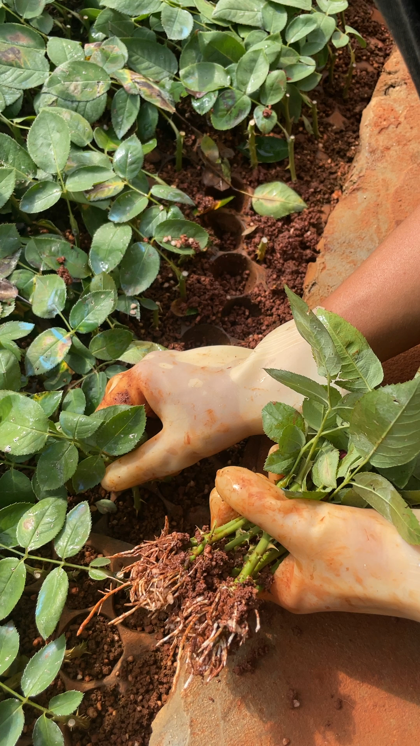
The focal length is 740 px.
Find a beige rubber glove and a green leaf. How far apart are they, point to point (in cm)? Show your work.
Beige rubber glove: at (202, 401), depth ≈ 52.2 cm
Green leaf: at (315, 336), depth ≈ 39.0 cm
Gap in the image plane ≈ 7.2 cm
Depth gap = 52.2 - 39.0 = 13.2 cm
Distance = sqrt(gap in the image plane^2 + depth gap^2) = sqrt(7.2^2 + 13.2^2) = 15.0 cm
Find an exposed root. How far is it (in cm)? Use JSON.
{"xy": [192, 600], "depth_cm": 44.9}
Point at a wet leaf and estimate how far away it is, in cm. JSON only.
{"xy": [51, 601], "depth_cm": 48.1}
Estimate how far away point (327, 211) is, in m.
0.663
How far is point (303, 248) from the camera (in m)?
0.651
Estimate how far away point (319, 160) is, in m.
0.684
